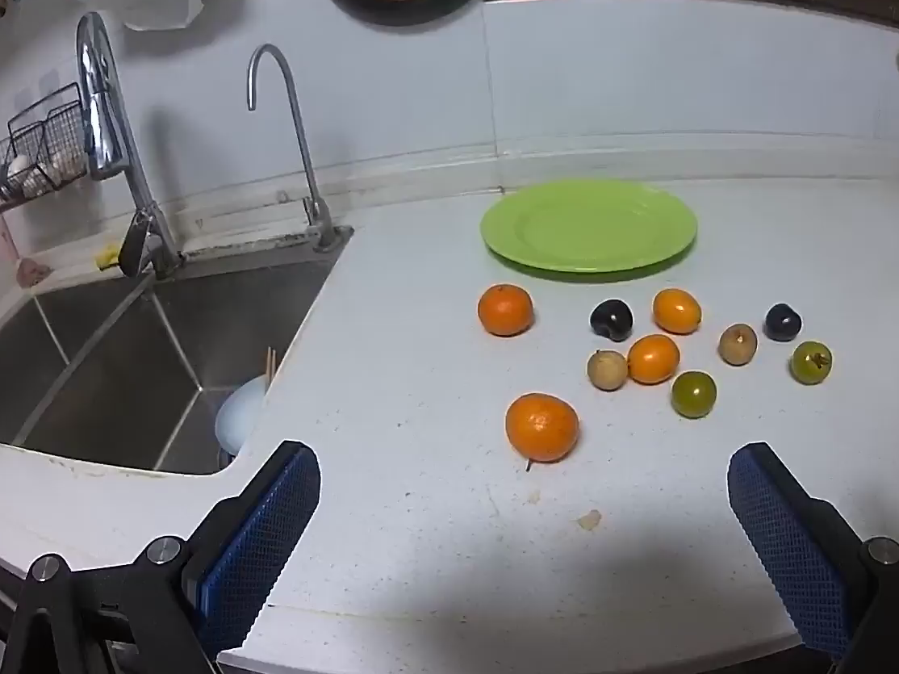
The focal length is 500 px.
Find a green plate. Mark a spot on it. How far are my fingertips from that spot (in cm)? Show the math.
Where the fingertips would meet: pixel (522, 433), depth ≈ 13.1 cm
Green plate: pixel (567, 225), depth ≈ 51.6 cm
Ahead = object depth − fingertip depth = 51.6 − 13.1 = 38.5 cm
Right of the fingertips ≈ 4.7 cm
Down from the fingertips ≈ -11.8 cm
Straight-line distance = √(ahead² + right² + down²) = √(38.5² + 4.7² + (-11.8)²) = 40.5 cm
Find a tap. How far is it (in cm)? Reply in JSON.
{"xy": [110, 141], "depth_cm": 32.6}
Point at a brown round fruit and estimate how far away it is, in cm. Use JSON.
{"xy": [738, 345], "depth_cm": 31.2}
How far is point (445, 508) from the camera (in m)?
0.248
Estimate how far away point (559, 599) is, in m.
0.200
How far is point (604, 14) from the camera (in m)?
0.525
